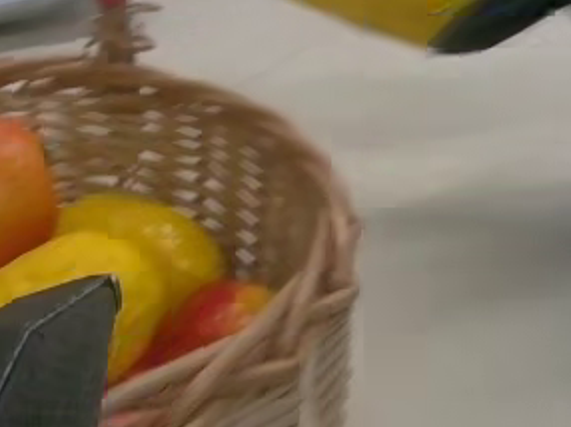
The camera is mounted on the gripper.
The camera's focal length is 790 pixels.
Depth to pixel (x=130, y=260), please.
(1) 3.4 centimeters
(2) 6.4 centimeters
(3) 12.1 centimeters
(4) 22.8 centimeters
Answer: 4
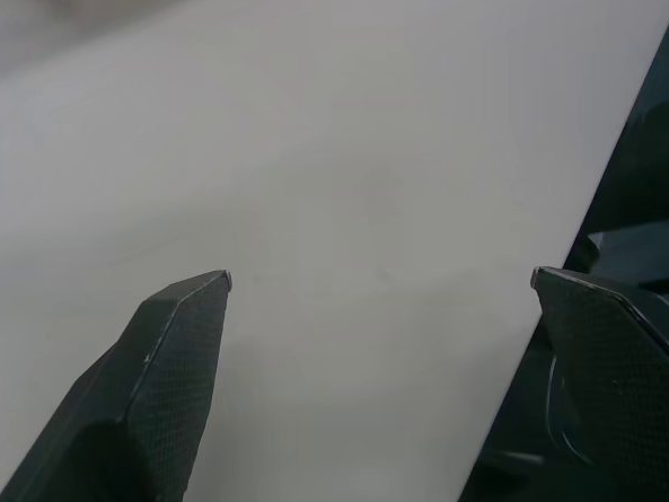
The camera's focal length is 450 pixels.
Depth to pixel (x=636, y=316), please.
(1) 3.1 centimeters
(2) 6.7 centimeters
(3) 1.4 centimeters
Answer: 2
